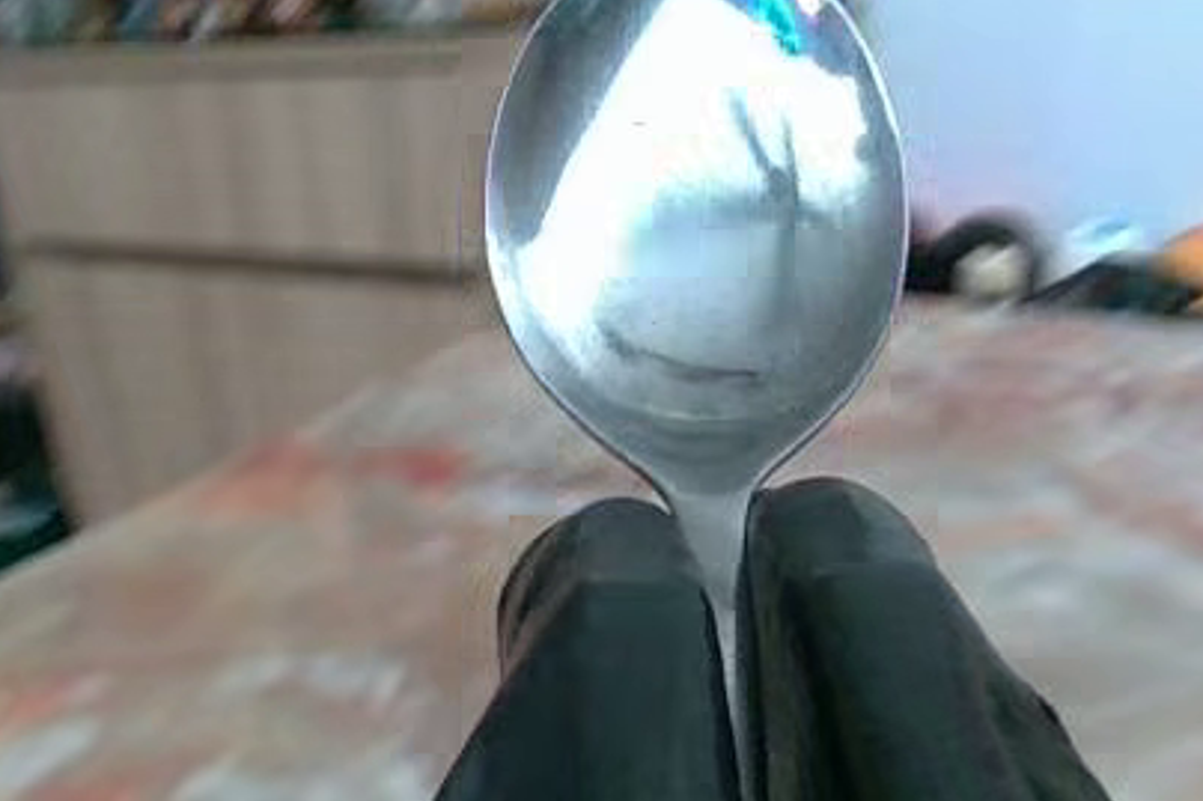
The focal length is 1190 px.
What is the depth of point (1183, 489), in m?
0.509
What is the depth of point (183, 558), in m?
0.497
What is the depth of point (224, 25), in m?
1.031
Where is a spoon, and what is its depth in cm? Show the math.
Pixel: (692, 183)
Opposite edges: (492, 146), (874, 353)
Size in the image = √((874 - 492)² + (353 - 146)²) = 434 px
Actual size ≈ 4.1 cm
Distance from the camera = focal length · actual size / size in the image = 1190 · 4.1 / 434 = 11.2 cm
